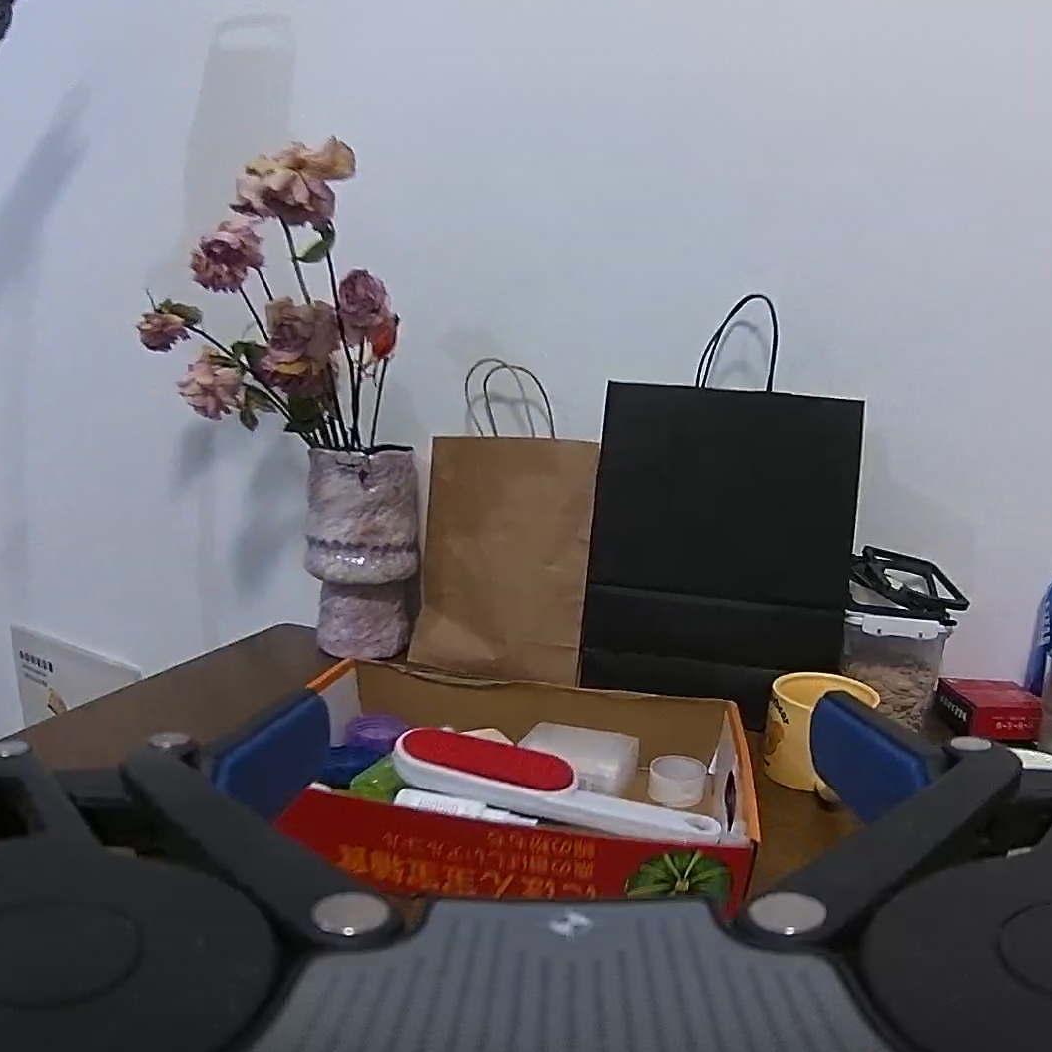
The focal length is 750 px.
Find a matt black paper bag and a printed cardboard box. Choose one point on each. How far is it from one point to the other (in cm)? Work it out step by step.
Matt black paper bag: pixel (722, 540), depth ~ 69.2 cm
Printed cardboard box: pixel (532, 864), depth ~ 37.9 cm
Difference across the image ~ 23.5 cm
Depth difference = 69.2 - 37.9 = 31.3 cm
Total distance = sqrt(difference across the image**2 + depth difference**2) = sqrt(23.5**2 + 31.3**2) = 39.1 cm
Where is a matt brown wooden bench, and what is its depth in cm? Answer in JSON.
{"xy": [193, 700], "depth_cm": 65.2}
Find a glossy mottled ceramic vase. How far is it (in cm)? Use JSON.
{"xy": [362, 550], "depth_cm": 79.0}
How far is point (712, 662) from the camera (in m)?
0.70
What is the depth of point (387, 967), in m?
0.05
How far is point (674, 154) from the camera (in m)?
0.76
